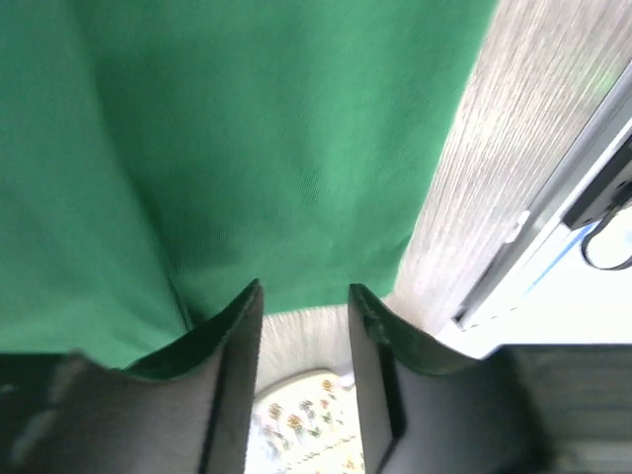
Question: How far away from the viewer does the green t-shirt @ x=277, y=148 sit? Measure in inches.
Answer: approximately 4.7 inches

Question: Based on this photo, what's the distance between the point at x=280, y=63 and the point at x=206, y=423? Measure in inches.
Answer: approximately 3.2 inches

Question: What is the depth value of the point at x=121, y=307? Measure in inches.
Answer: approximately 5.8 inches

